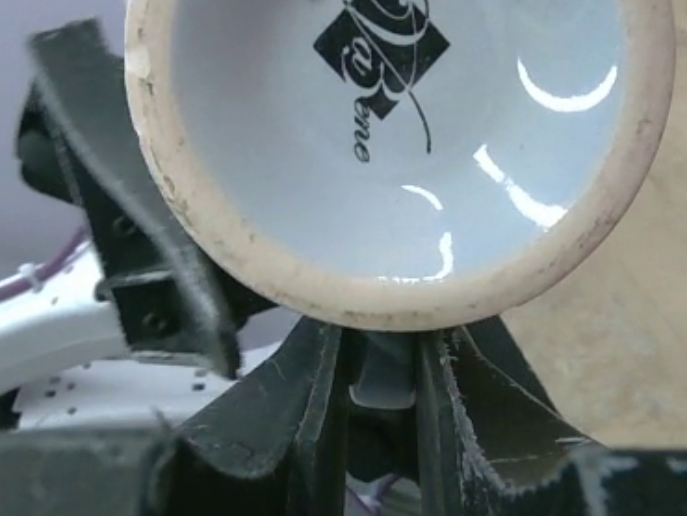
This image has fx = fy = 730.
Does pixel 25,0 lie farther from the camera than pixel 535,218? Yes
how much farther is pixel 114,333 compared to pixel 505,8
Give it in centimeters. 31.0 centimetres
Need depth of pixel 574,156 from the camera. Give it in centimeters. 8.8 centimetres
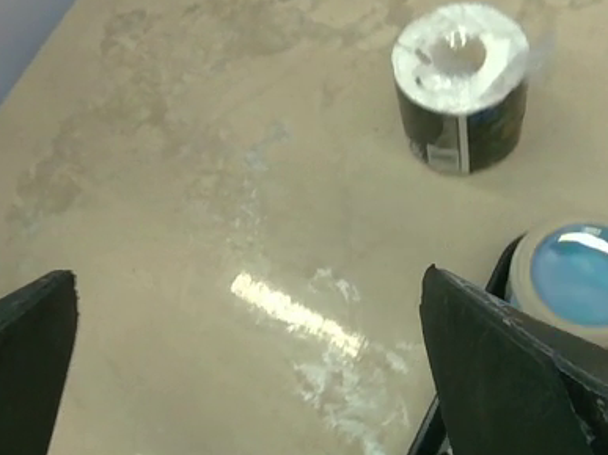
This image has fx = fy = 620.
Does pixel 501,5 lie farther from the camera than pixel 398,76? Yes
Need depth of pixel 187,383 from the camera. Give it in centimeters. 53.3 centimetres
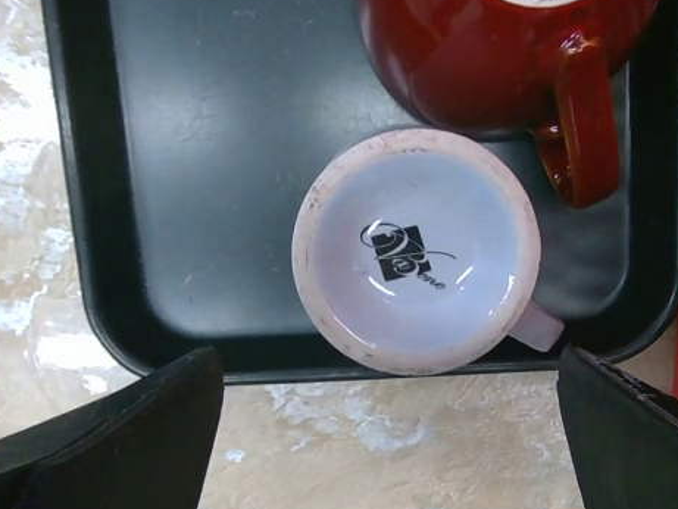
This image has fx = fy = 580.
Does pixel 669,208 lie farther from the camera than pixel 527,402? No
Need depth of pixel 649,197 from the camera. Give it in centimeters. 22.7 centimetres
